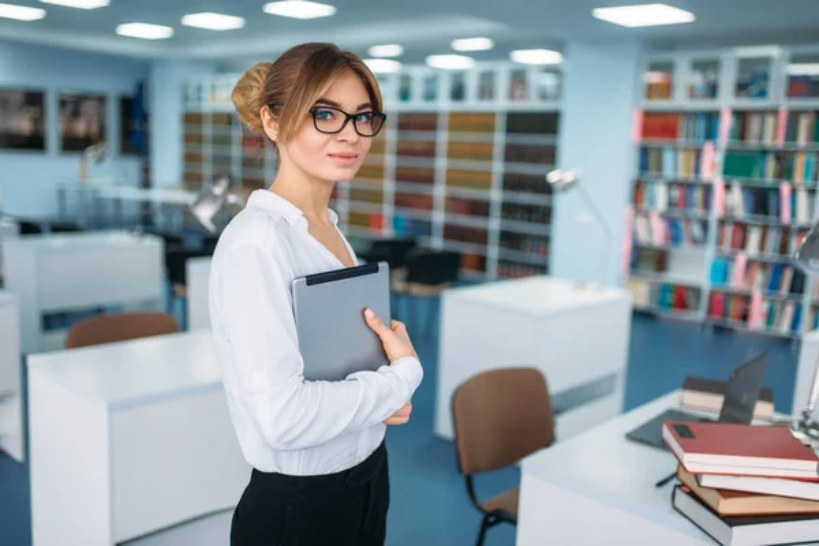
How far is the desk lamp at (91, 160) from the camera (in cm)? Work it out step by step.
Opposite edges: (107, 144), (79, 179)
True size ≈ 39.5 cm
Apparent size = √((107 − 79)² + (179 − 144)²) = 45 px
Focal length ≈ 730 px
Depth = focal length × true size ÷ apparent size = 730 × 39.5 ÷ 45 = 640.8 cm
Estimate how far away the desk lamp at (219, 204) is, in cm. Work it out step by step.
Opposite edges: (229, 177), (191, 215)
True size ≈ 25.9 cm
Apparent size = √((229 − 191)² + (215 − 177)²) = 54 px
Depth = focal length × true size ÷ apparent size = 730 × 25.9 ÷ 54 = 350.1 cm
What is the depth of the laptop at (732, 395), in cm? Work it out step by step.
Opposite edges: (626, 438), (768, 353)
True size ≈ 44.1 cm
Apparent size = √((768 − 626)² + (438 − 353)²) = 165 px
Depth = focal length × true size ÷ apparent size = 730 × 44.1 ÷ 165 = 195.1 cm
